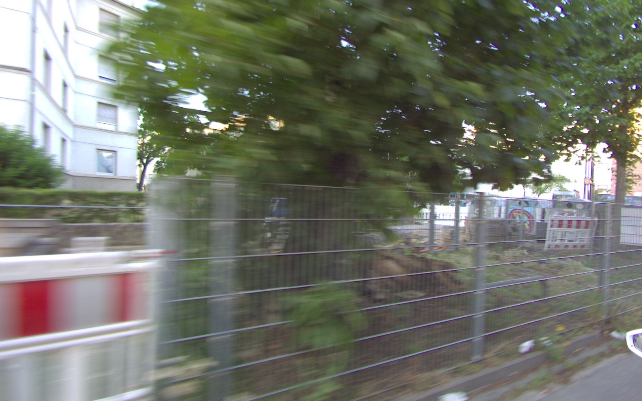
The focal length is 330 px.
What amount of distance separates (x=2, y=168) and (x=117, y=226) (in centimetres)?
348

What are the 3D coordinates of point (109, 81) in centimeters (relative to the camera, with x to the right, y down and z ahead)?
(-156, -85, 240)

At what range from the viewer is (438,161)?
93.5 inches

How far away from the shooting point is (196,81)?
148 cm

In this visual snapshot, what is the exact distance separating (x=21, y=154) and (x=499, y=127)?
1027cm

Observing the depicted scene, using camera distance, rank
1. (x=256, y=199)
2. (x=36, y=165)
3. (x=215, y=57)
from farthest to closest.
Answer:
(x=36, y=165) → (x=256, y=199) → (x=215, y=57)

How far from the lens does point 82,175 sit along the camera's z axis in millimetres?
21467

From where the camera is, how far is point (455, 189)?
115 inches

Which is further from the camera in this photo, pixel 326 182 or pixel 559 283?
pixel 559 283

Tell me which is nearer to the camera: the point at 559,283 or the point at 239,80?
the point at 239,80

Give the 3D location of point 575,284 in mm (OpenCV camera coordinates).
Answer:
(4757, 1480, 6216)

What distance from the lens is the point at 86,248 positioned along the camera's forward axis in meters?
6.70

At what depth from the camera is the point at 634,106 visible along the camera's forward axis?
9194mm

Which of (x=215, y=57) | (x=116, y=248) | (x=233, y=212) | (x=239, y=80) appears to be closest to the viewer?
(x=215, y=57)

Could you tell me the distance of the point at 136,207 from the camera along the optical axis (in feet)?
25.6

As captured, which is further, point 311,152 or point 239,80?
point 311,152

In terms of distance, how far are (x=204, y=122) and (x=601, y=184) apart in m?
77.1

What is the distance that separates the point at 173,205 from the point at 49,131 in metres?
18.4

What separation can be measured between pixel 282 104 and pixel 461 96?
4.06 feet

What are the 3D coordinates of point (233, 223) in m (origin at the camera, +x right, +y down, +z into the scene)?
(-0.60, 0.13, 2.20)

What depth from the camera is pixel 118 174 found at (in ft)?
75.8

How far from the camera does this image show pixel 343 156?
217 cm

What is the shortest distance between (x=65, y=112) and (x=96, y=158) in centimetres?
413
